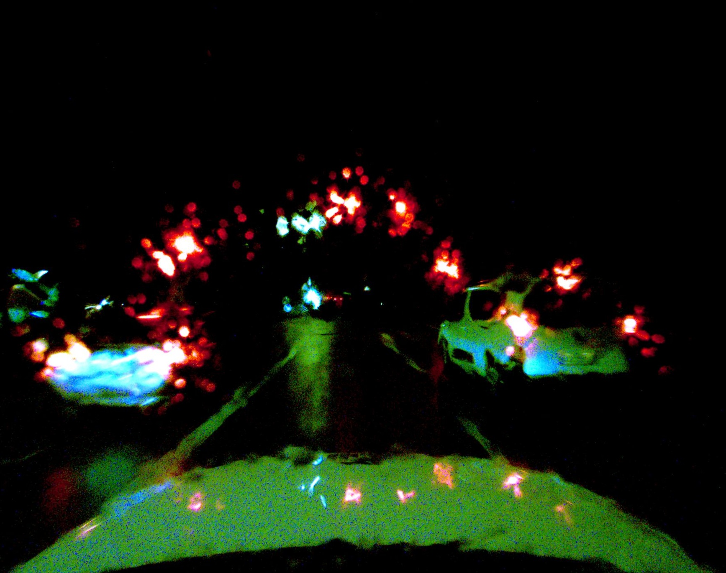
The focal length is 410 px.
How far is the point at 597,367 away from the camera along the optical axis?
206 inches

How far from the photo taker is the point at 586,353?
17.2 ft

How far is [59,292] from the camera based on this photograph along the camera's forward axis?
45503mm

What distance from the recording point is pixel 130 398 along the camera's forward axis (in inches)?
193

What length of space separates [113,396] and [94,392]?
223mm

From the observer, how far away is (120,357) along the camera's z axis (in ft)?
16.4

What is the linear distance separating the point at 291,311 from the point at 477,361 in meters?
27.7

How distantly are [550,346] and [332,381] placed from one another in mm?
3800

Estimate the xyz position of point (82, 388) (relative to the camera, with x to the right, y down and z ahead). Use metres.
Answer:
(-3.47, 1.24, 4.91)

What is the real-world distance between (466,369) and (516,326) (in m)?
2.01

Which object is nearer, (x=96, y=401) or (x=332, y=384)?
(x=96, y=401)

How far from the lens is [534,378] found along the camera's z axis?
5.19 metres

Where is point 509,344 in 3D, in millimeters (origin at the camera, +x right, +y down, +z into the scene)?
(1906, 739, 5289)

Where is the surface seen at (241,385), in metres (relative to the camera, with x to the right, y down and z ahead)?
(-2.10, 1.70, 6.90)

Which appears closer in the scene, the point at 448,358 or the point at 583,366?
the point at 583,366

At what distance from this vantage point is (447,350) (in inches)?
344

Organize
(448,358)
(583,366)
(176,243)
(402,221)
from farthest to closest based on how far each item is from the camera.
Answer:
(176,243) > (402,221) > (448,358) > (583,366)

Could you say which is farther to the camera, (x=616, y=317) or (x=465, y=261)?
(x=465, y=261)

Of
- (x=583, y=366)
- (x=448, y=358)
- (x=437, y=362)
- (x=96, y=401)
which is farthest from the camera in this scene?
(x=437, y=362)

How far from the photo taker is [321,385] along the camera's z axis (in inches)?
282

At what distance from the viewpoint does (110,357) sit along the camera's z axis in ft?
16.3

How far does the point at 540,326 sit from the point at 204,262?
33.6 feet

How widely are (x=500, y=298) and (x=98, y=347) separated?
521 cm
